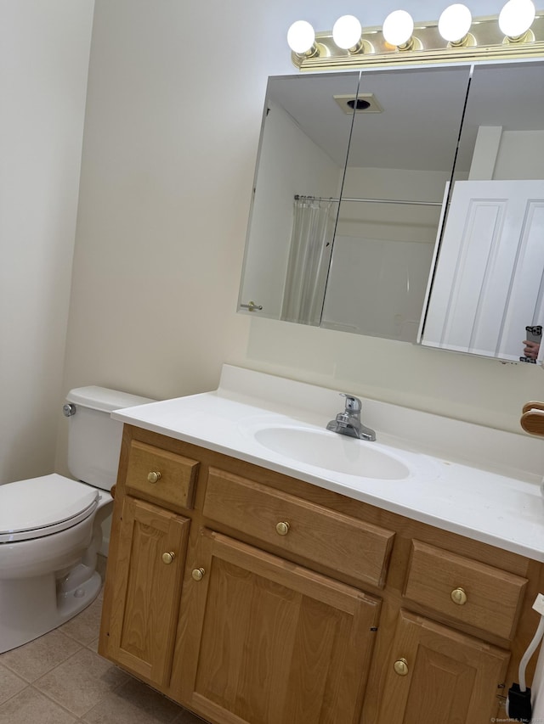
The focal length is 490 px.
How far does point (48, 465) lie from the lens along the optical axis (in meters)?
2.20

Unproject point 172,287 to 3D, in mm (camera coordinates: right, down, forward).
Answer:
(-376, -284, 1879)

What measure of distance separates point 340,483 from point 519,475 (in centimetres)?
59

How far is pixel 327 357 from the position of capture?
5.38 ft

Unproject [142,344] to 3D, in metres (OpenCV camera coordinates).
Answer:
(-0.51, -0.07, 1.96)

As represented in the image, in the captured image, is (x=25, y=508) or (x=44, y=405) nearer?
(x=25, y=508)

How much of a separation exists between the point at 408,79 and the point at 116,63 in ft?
3.86

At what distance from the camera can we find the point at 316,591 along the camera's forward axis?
1086 millimetres

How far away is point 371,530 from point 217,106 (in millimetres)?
1502

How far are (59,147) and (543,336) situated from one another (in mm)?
1849

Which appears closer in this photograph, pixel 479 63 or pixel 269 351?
pixel 479 63

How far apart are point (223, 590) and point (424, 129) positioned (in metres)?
1.35

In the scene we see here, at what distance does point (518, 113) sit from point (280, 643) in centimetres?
144

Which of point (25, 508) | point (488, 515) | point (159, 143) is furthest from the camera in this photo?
point (159, 143)

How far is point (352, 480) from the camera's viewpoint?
1.08 metres

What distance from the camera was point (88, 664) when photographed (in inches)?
61.3

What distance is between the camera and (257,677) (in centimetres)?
117

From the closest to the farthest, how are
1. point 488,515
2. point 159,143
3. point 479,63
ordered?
1. point 488,515
2. point 479,63
3. point 159,143

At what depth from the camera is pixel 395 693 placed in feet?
3.33

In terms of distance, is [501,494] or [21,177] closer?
[501,494]

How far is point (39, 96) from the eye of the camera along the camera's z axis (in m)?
1.84

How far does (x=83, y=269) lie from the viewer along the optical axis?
207 cm

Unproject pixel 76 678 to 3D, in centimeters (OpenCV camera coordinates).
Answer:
(-59, 96, 149)
